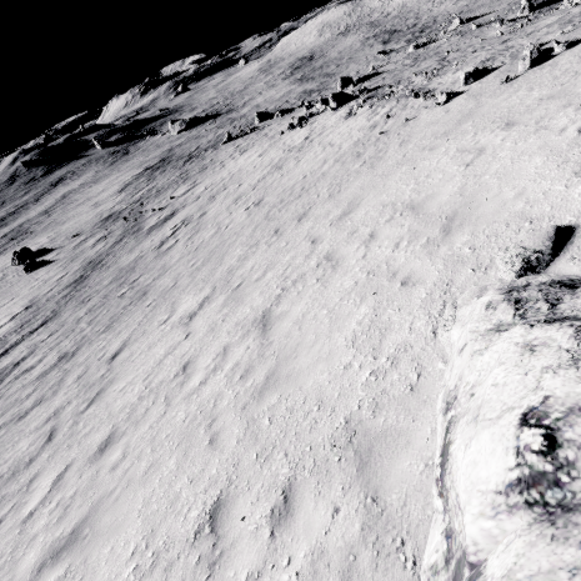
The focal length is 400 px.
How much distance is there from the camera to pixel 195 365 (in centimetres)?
908

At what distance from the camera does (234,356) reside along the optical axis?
27.6 ft

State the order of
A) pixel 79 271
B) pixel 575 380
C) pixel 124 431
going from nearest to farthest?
pixel 575 380 < pixel 124 431 < pixel 79 271

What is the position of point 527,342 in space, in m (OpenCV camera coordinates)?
(2.05, 0.43, 3.64)

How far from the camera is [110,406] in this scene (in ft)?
31.8

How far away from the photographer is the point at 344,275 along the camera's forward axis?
846 cm

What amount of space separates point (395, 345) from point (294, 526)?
8.82ft

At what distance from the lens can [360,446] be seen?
16.6 ft

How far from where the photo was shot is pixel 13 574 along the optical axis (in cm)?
693

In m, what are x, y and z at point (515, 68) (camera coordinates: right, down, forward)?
(7.33, -7.32, 12.97)

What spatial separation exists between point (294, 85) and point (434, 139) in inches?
2320

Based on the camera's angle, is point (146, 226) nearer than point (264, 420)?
No

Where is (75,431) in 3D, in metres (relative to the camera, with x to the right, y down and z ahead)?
(-5.19, 3.36, 9.64)

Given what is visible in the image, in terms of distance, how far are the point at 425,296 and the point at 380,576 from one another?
3758 mm

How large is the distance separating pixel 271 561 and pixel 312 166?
1526 centimetres

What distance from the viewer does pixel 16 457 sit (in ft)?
32.8

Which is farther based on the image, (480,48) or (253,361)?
(480,48)

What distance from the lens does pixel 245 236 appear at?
47.3 ft

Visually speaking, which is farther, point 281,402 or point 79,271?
point 79,271

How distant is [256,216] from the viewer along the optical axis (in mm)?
15687

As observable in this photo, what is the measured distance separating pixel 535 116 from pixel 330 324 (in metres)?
6.59

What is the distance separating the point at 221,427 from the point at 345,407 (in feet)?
7.73

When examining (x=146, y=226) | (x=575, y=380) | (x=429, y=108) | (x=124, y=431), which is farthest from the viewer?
(x=146, y=226)
